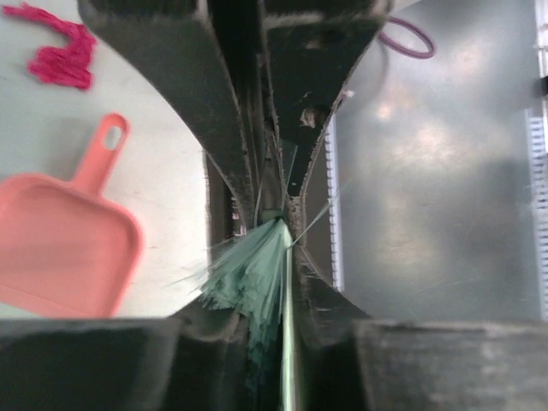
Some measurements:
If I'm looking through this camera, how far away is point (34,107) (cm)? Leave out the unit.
36.2
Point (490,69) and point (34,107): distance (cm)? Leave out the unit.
59.5
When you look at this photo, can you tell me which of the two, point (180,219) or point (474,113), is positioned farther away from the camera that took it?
point (474,113)
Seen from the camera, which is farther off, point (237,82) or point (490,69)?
point (490,69)
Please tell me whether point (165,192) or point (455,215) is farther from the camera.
point (455,215)
